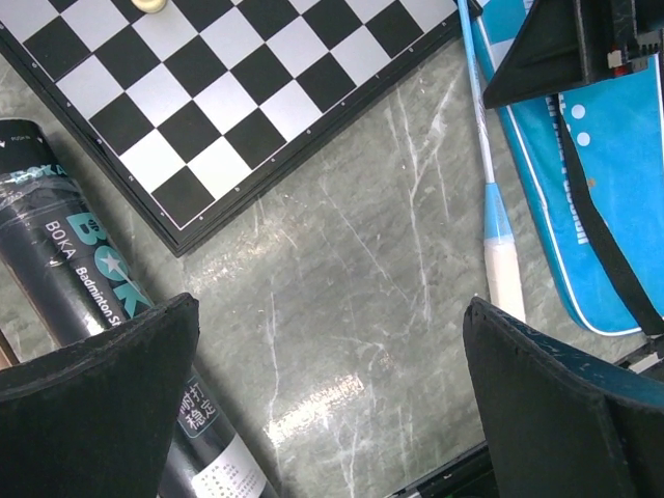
**Does the racket handle come after or before the image centre in a right-to-left scan?**
before

**From the camera's point of view, which way should the gripper move to reach the racket handle, right or left?**
right

